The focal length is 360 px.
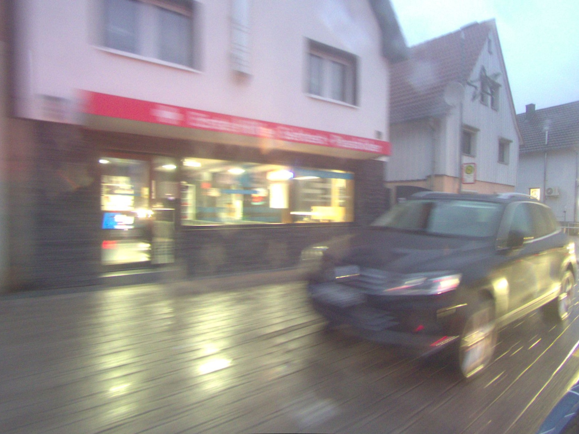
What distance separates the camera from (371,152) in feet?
29.3

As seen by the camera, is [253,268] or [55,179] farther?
[253,268]

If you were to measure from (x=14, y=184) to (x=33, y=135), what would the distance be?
787 millimetres

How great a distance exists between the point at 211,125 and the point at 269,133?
1161mm

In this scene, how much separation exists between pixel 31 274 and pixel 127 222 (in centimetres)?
170

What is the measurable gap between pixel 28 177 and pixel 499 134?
1825 centimetres

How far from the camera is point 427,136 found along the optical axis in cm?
1450

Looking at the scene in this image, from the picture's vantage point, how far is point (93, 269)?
6.11 m

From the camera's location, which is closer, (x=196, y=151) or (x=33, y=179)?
(x=33, y=179)

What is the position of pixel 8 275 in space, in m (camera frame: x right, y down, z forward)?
(-4.19, 0.84, 5.39)

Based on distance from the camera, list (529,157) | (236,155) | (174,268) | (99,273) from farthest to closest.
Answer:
(529,157)
(236,155)
(174,268)
(99,273)

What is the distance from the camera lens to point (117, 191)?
6727 millimetres

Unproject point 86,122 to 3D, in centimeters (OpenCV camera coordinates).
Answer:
(-325, -146, 576)

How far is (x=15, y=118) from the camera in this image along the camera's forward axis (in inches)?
236

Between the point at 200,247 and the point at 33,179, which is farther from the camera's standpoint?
the point at 200,247

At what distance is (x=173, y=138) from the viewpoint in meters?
6.80

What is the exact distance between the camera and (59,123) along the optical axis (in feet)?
18.9

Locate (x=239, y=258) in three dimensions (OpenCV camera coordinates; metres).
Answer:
(-1.05, 0.82, 7.52)

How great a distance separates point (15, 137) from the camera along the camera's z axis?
550cm

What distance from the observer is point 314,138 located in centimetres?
746

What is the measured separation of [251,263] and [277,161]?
2289 mm

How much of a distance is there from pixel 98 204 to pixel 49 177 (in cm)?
83

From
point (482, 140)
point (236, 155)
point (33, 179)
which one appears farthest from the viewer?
point (482, 140)
